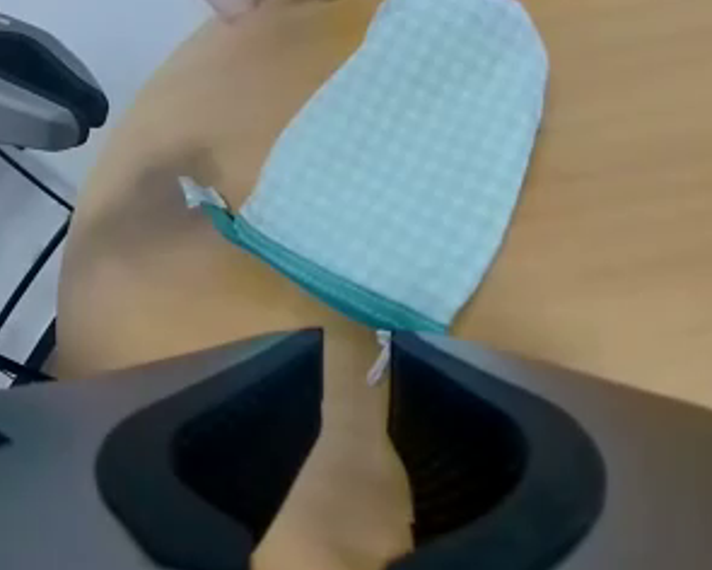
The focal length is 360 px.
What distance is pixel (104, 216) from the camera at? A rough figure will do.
about 33 cm
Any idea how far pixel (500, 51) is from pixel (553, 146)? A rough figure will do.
about 6 cm
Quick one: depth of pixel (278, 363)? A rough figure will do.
about 9 cm
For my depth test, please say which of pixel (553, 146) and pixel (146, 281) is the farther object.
pixel (146, 281)
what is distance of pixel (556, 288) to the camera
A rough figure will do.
about 14 cm
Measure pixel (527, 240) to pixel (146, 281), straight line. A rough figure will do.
about 25 cm
